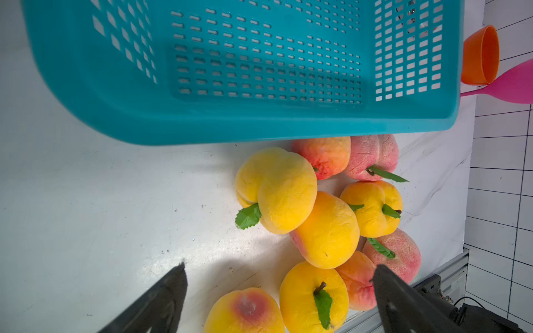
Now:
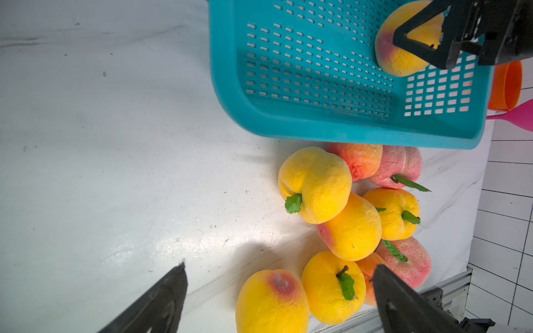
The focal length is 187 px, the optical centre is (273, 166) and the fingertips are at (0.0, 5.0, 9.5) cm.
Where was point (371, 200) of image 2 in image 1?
[348, 197]
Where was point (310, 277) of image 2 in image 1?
[285, 296]
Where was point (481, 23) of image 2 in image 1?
out of view
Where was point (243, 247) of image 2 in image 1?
[206, 268]
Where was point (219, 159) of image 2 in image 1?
[162, 174]
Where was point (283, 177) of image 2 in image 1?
[237, 186]
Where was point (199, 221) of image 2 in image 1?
[146, 248]
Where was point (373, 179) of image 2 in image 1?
[348, 174]
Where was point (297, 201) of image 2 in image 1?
[253, 212]
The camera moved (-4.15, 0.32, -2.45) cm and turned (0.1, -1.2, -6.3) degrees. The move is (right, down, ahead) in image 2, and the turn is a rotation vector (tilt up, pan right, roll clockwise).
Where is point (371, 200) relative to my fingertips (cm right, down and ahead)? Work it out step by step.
In image 1: (348, 197)
Lens distortion: small
Corrected for the turn = (348, 197) rotated by (-0.1, 1.2, 6.3) degrees = (349, 206)
Shift in x = 349 - 371 = -22 px
Pixels from centre = 349 - 273 = 76 px
Depth = (focal length · move right - pixels from centre · move ahead) / shift = (187 · (-4.15) - 76 · (-2.45)) / (-22) = (-776.05 - (-186.2)) / (-22) = -589.85 / (-22) = 26.8 cm
Right of the camera ≈ 14.0 cm
Down from the camera ≈ 4.5 cm
Offset = (right, down, depth) - fingertips = (14.0, 4.5, 26.8) - (0.0, 5.0, 9.5) = (14.0, -0.5, 17.3) cm
Would closing now pinch that exact spot? no
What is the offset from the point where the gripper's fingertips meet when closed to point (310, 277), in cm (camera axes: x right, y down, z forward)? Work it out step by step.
In image 1: (285, 296)
Lens distortion: small
Corrected for the turn = (285, 296) rotated by (-0.1, 1.2, 6.3) degrees = (275, 297)
Shift in x = 275 - 310 = -35 px
Pixels from centre = 275 - 273 = 2 px
Depth = (focal length · move right - pixels from centre · move ahead) / shift = (187 · (-4.15) - 2 · (-2.45)) / (-35) = (-776.05 - (-4.9)) / (-35) = -771.15 / (-35) = 22.0 cm
Right of the camera ≈ 4.3 cm
Down from the camera ≈ 12.2 cm
Offset = (right, down, depth) - fingertips = (4.3, 12.2, 22.0) - (0.0, 5.0, 9.5) = (4.3, 7.2, 12.5) cm
Would closing now pinch that exact spot? no
